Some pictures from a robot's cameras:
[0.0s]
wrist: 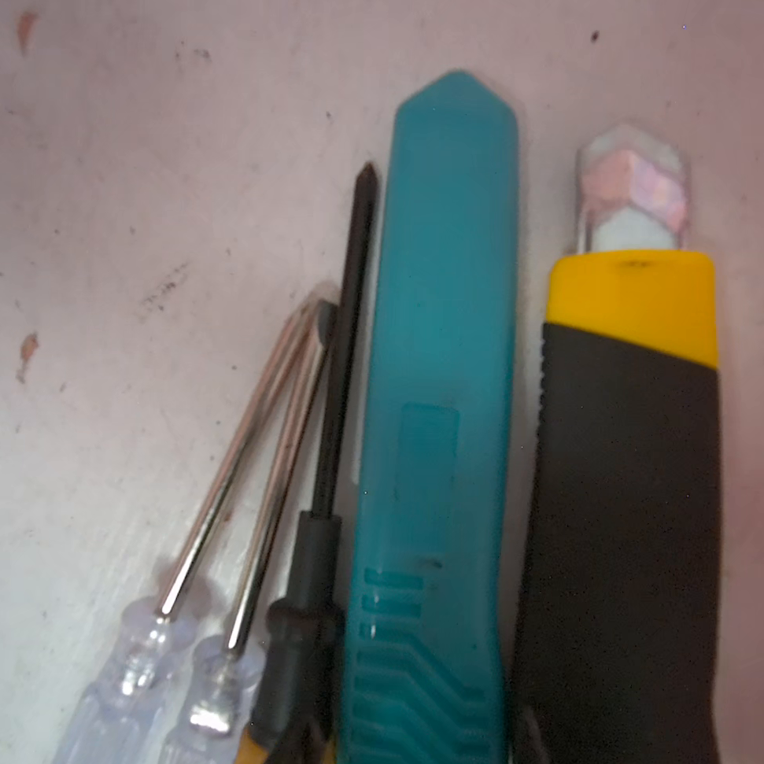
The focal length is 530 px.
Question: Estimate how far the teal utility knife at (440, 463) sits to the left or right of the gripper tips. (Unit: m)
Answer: 0.007 m right

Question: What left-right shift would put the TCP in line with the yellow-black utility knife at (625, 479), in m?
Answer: 0.039 m right

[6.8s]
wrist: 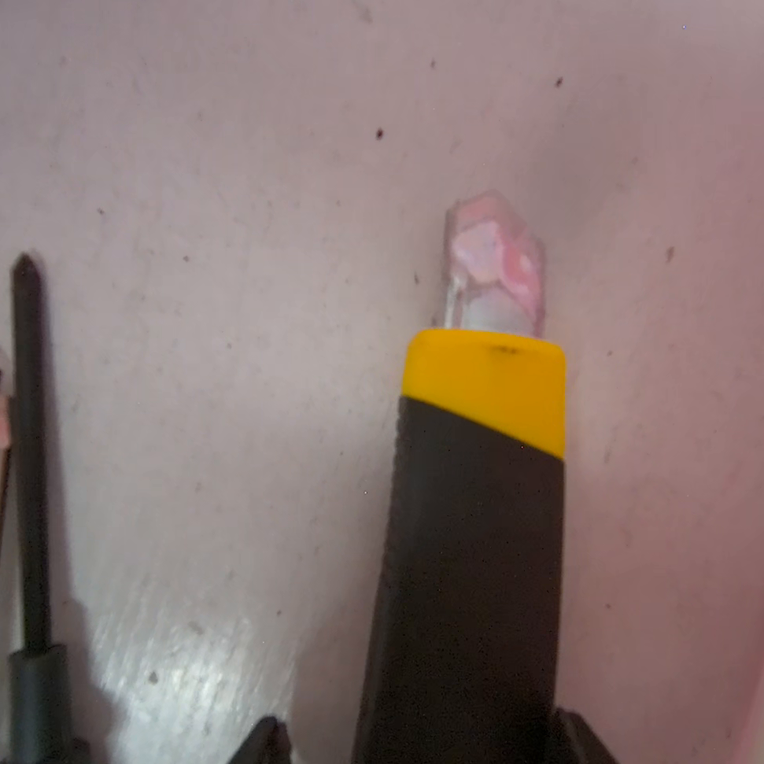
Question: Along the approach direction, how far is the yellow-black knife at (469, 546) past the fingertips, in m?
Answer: around 0.010 m

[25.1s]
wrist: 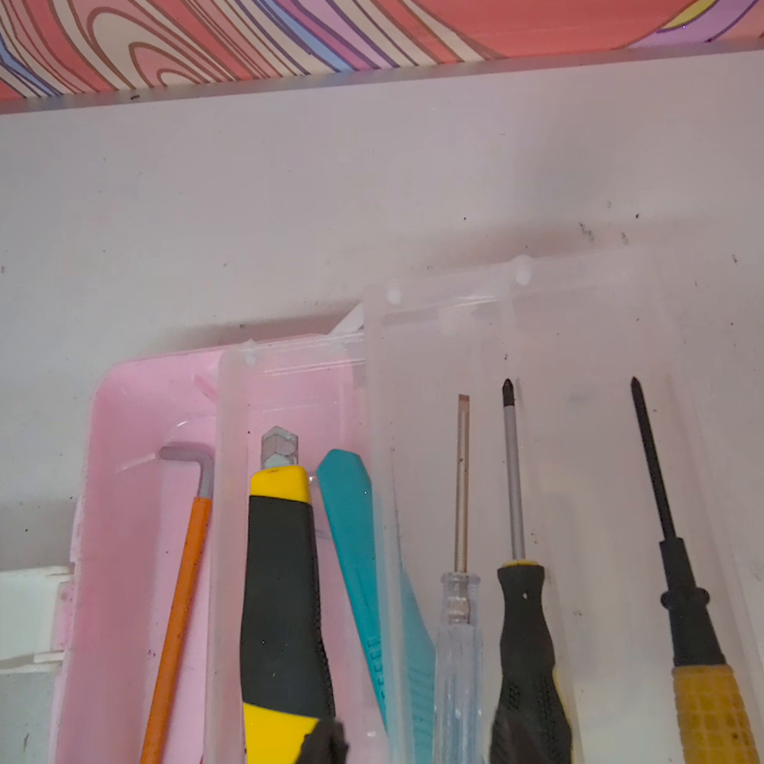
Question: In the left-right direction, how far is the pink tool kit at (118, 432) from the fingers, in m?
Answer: 0.173 m left

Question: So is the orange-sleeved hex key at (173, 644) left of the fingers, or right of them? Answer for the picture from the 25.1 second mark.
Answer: left

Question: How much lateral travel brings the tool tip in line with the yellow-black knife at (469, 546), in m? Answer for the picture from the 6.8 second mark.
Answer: 0.011 m right

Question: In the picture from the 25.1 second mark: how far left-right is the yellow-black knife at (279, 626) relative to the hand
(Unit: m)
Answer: 0.055 m left

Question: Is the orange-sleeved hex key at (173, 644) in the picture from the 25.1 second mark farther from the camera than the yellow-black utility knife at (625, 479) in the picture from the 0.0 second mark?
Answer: yes

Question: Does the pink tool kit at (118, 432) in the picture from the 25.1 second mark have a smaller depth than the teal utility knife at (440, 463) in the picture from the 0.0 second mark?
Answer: no

